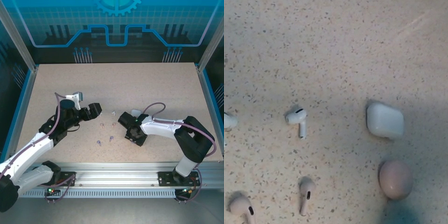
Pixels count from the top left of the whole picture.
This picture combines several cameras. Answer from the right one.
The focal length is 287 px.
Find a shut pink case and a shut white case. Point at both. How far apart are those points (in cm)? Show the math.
Shut pink case: at (396, 178), depth ≈ 34.8 cm
Shut white case: at (384, 120), depth ≈ 37.4 cm
Offset across the image ≈ 6.9 cm
Depth offset = 37.4 − 34.8 = 2.6 cm
Distance = √(offset across the image² + depth offset²) = √(6.9² + 2.6²) = 7.4 cm
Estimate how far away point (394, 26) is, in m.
0.515
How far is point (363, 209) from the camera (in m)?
0.325
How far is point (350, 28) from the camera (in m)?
0.436
